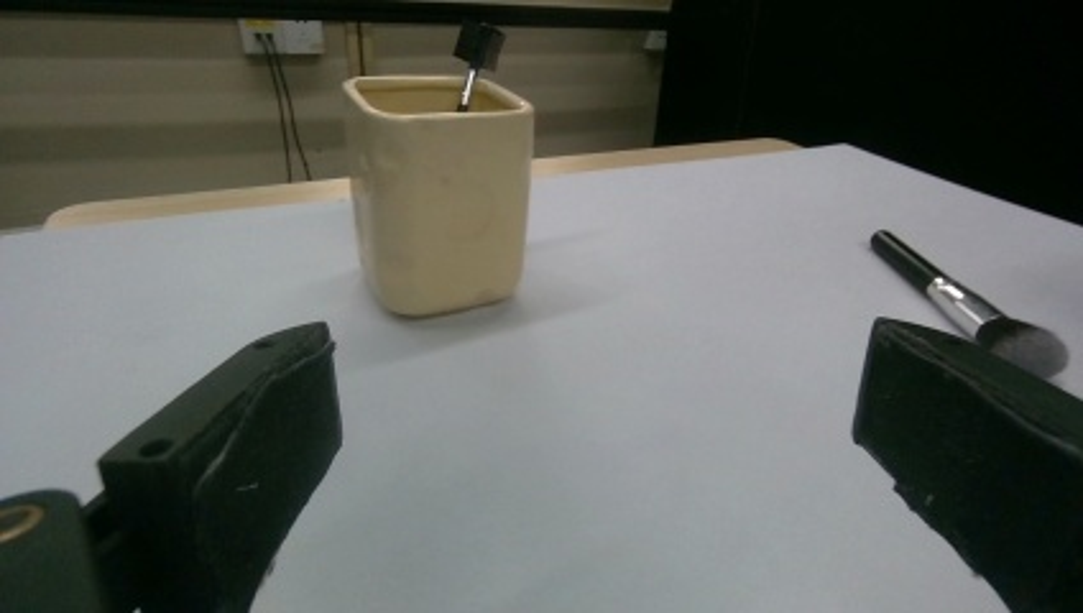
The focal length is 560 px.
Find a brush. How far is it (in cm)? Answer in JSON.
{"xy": [971, 307], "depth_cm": 33.0}
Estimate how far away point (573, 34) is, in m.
1.619
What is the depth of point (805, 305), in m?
0.345
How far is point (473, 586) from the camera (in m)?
0.178
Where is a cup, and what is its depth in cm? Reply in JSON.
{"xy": [438, 192], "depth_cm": 25.8}
